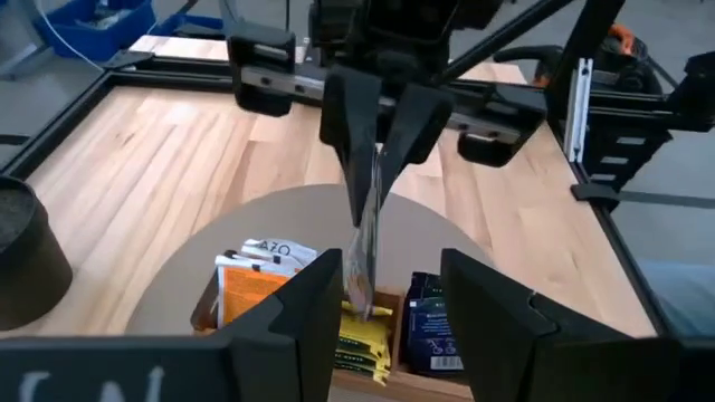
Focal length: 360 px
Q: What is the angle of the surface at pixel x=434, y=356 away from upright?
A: ~43°.
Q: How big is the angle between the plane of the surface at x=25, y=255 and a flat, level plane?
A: ~79°.
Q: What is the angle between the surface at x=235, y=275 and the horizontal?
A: ~56°.
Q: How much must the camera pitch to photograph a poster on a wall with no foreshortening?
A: ~48°.
